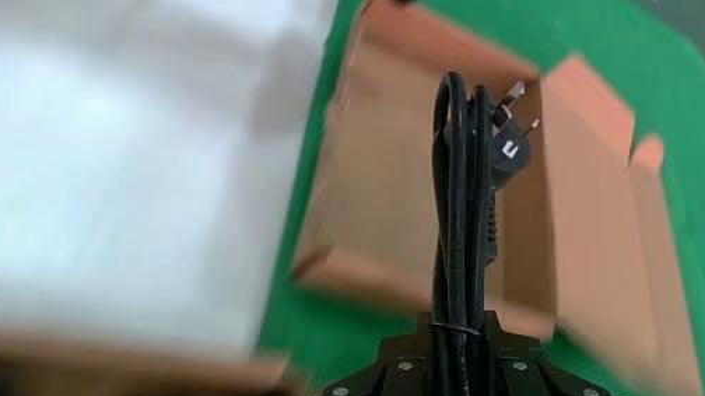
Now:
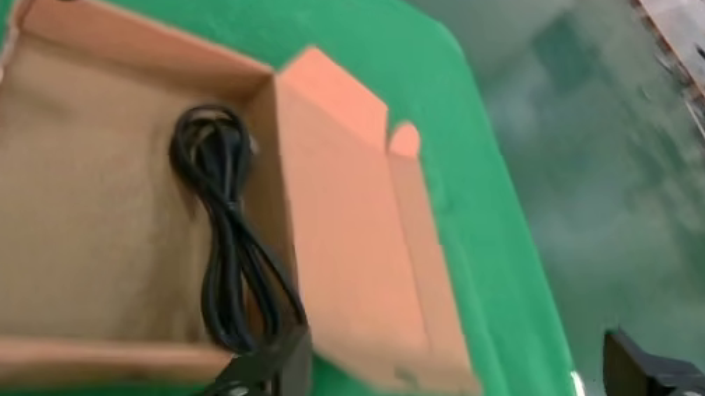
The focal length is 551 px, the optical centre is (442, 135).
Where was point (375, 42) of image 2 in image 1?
[623, 55]
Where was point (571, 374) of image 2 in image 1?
out of view
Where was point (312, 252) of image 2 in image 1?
[568, 244]
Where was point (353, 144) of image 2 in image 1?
[602, 151]
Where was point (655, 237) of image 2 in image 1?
out of view
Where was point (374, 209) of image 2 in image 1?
[617, 215]
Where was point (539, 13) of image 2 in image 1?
out of view
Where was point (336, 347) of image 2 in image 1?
[587, 334]
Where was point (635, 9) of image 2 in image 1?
out of view
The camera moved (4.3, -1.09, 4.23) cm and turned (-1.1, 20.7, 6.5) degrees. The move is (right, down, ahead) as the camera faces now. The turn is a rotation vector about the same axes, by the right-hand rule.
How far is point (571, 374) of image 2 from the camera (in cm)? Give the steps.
Same point in image 1: out of view, so can't triangulate
Estimated depth ≈ 59.3 cm
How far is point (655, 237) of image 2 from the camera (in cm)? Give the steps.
Same point in image 1: out of view, so can't triangulate
Estimated depth ≈ 282.1 cm
